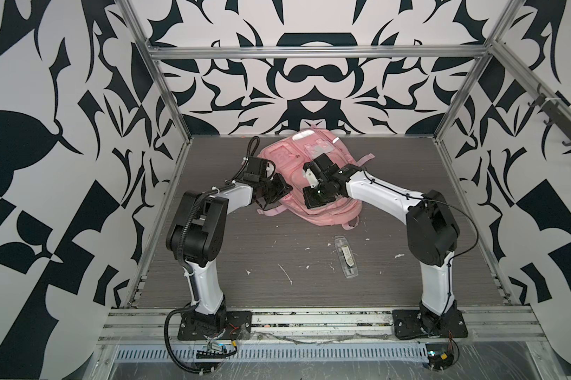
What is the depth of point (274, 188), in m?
0.886
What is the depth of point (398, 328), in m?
0.748
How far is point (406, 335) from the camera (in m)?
0.726
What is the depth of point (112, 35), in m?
0.808
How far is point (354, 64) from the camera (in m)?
1.023
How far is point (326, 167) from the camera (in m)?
0.746
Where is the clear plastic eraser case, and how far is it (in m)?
(346, 256), 0.869 m
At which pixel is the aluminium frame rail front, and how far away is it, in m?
(134, 326), 0.767 m
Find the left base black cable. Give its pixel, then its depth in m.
(186, 308), 0.625 m
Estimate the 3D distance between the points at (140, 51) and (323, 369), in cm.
114.6
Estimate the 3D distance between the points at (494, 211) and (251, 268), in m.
0.861
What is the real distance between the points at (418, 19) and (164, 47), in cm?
88.2
